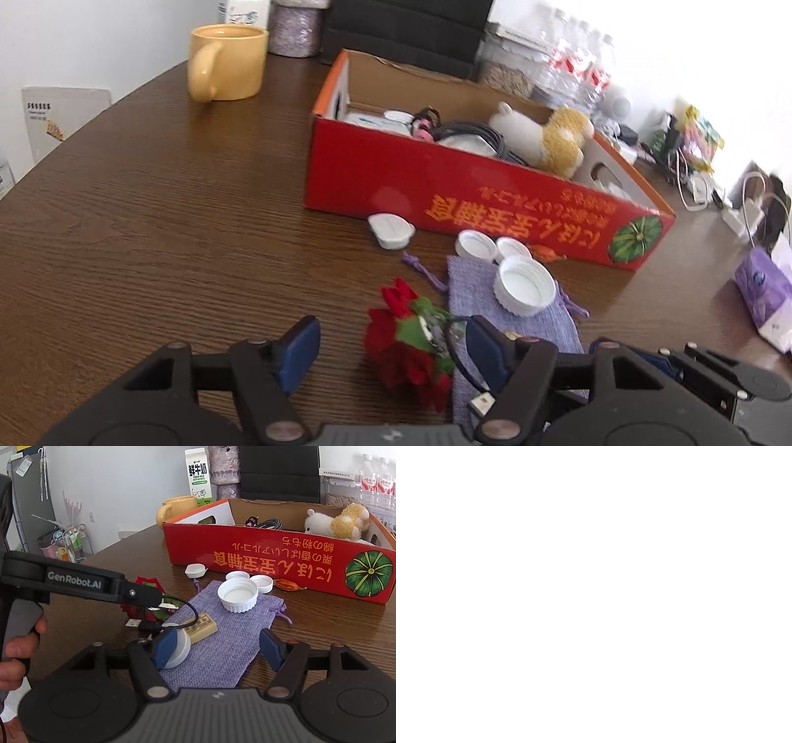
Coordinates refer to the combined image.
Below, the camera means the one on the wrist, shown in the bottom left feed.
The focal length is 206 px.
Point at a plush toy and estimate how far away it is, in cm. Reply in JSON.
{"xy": [336, 521], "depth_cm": 30.4}
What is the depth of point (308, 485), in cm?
50.8
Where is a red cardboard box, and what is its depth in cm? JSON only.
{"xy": [274, 564], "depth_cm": 23.8}
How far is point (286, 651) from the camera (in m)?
0.094
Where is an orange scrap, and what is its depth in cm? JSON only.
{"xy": [289, 584], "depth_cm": 23.2}
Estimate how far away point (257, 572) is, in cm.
25.7
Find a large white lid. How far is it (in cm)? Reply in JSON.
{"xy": [238, 594], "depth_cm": 21.2}
